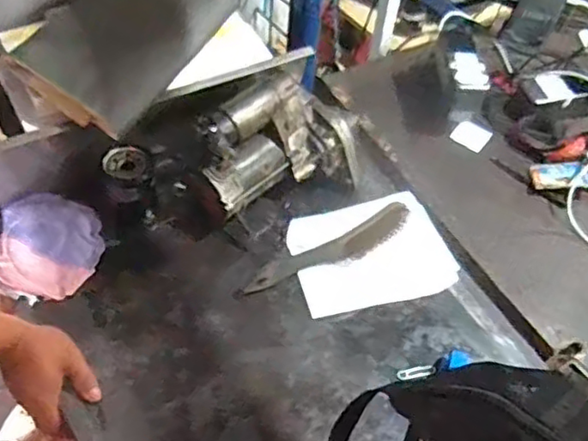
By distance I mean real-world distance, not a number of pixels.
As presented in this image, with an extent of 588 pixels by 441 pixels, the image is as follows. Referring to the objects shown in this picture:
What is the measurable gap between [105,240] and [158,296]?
0.351 ft

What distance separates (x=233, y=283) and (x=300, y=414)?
0.625 feet

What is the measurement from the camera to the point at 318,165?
0.88 meters

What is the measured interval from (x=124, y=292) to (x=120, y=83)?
25.1cm

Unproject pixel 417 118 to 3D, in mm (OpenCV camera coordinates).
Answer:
(186, -150, 991)

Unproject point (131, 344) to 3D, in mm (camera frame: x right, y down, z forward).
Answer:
(-193, 149, 749)

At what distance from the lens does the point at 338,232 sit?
2.762ft

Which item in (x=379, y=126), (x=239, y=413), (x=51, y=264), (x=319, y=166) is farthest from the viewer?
(x=379, y=126)

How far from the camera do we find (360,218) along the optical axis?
86.5 cm

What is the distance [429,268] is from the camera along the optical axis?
837 mm

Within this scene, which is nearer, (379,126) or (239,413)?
(239,413)

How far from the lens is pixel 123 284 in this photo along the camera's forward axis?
799 millimetres

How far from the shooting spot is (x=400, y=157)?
0.95 m

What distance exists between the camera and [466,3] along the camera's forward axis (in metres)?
1.20

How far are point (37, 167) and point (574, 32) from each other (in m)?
0.83

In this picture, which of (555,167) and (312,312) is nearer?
(312,312)

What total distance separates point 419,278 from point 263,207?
29.4 centimetres

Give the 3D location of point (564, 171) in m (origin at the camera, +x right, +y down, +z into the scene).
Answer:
(0.387, -0.067, 0.936)

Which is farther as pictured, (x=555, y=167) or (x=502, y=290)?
(x=555, y=167)

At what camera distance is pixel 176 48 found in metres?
0.81

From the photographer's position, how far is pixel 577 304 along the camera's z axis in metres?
0.82

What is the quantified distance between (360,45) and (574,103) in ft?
1.43

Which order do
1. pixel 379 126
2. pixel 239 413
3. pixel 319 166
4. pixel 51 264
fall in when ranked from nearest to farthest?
pixel 239 413 → pixel 51 264 → pixel 319 166 → pixel 379 126
